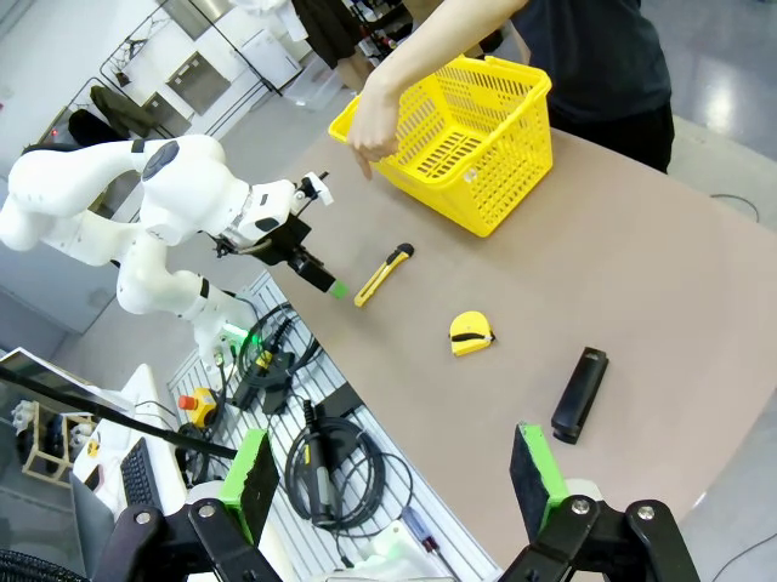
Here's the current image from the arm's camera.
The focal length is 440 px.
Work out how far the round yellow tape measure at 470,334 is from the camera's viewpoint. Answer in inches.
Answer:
Approx. 24.6 in.
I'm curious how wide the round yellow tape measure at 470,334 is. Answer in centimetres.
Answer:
Approx. 6.4 cm.
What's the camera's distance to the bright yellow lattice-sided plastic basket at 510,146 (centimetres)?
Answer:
Approx. 59.4 cm.
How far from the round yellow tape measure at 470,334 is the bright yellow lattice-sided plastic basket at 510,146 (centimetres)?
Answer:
Approx. 27.9 cm.
